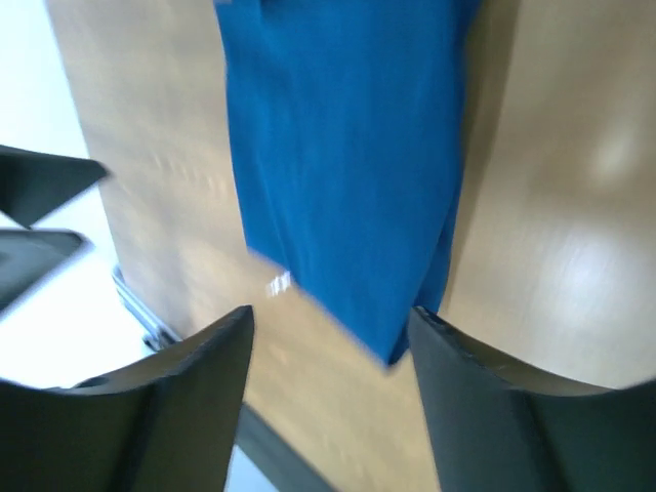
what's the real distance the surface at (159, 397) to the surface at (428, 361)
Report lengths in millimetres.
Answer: Best guess: 72 mm.
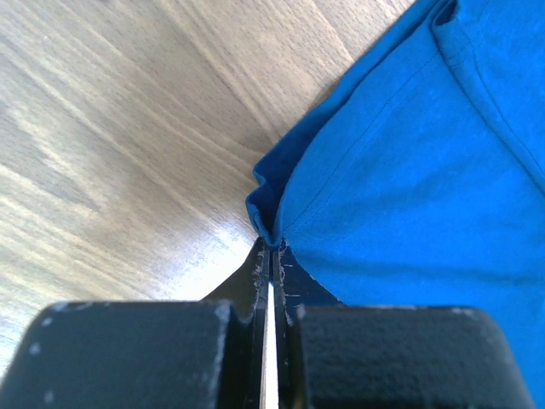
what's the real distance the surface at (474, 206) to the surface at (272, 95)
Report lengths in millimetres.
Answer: Best guess: 155 mm.
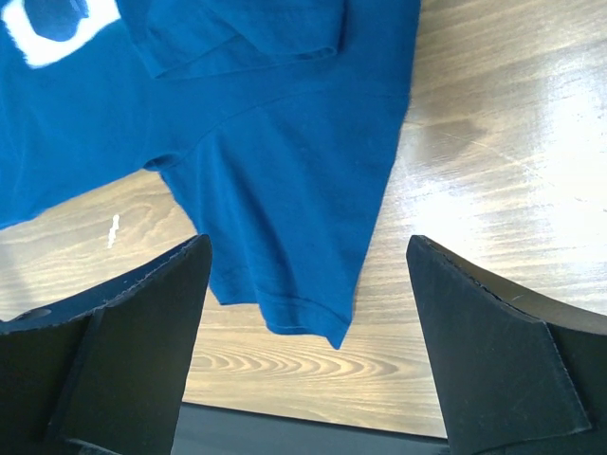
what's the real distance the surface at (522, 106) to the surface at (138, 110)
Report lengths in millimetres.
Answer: Best guess: 265 mm.
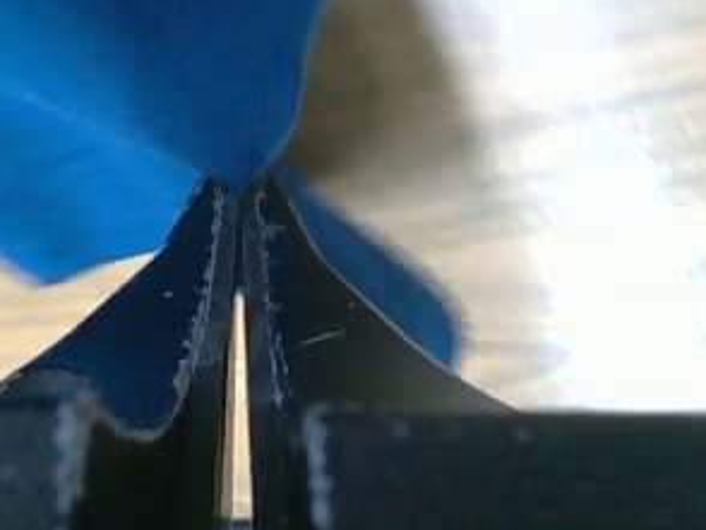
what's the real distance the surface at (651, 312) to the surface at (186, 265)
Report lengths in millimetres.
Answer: Best guess: 150 mm.
